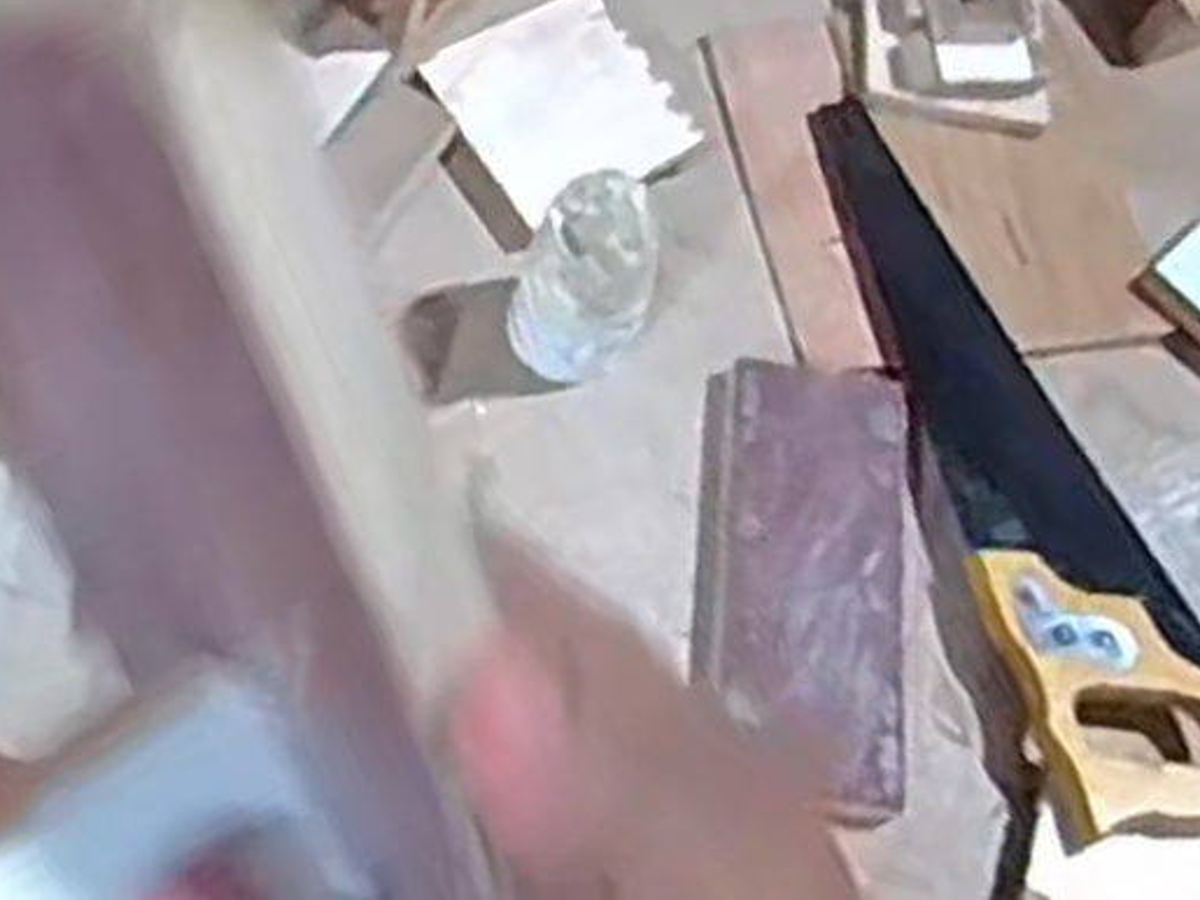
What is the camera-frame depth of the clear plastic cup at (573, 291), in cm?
86.7
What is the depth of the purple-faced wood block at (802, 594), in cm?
84.4
